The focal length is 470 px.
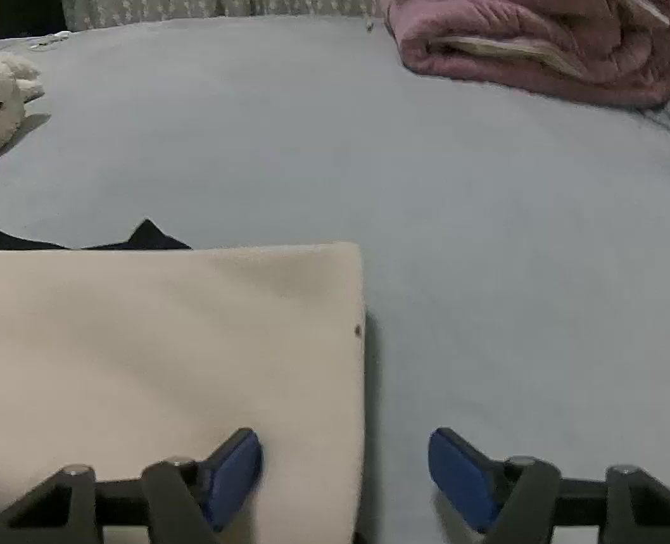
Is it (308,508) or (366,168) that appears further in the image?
(366,168)

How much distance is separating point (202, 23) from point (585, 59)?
940 mm

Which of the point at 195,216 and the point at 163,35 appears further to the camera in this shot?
the point at 163,35

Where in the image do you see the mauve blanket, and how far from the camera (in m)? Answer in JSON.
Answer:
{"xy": [544, 27], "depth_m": 0.613}

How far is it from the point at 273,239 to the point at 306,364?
0.425 feet

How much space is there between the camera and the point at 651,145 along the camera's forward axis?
1.707 ft

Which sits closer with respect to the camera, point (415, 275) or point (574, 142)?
point (415, 275)

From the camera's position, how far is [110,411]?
147mm

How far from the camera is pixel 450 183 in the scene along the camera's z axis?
36.0cm

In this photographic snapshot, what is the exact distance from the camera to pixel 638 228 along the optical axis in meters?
0.33

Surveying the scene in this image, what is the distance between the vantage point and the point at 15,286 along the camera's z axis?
203mm

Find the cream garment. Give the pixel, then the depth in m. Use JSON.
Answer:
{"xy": [101, 356], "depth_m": 0.178}

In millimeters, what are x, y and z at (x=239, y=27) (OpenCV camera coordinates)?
(-230, -596, 1012)

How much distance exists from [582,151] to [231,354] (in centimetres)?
44.8

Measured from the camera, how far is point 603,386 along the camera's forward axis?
20.2cm

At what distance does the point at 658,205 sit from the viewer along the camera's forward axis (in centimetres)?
37.0

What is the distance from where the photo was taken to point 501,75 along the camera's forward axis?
25.81 inches

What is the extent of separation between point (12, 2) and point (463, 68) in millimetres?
2431

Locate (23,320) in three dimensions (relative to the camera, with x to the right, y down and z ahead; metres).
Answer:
(-0.150, 0.019, 0.190)
